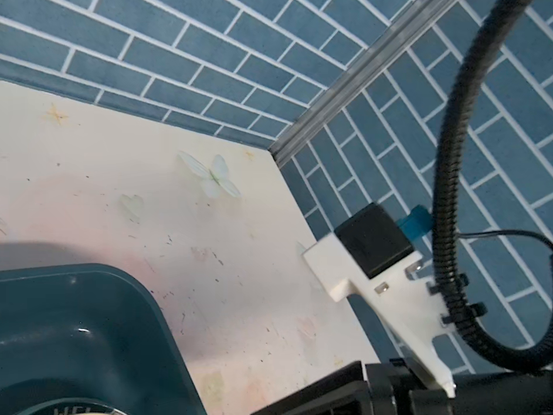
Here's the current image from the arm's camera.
[INFO] pixel column 231, row 157 distance from lens: 70.2 centimeters.
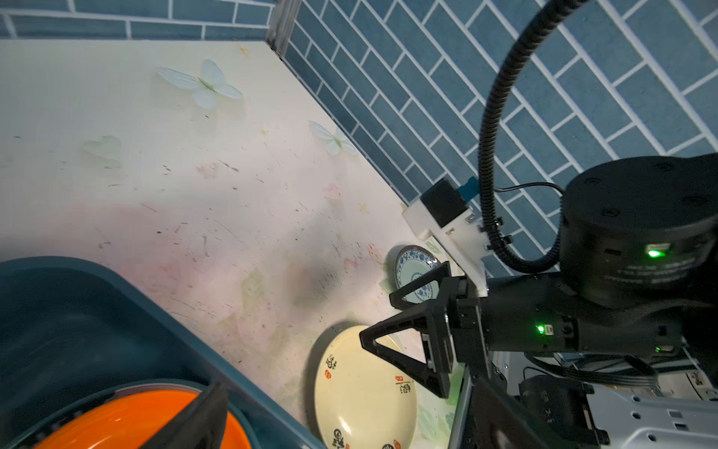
[INFO] pixel column 212, row 194 distance from lens: 32.9 centimeters.
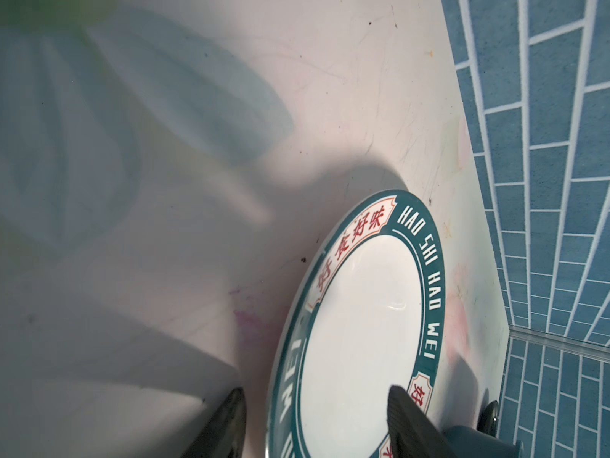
[INFO] pixel column 449, row 305 distance from lens: 28.3 centimeters.
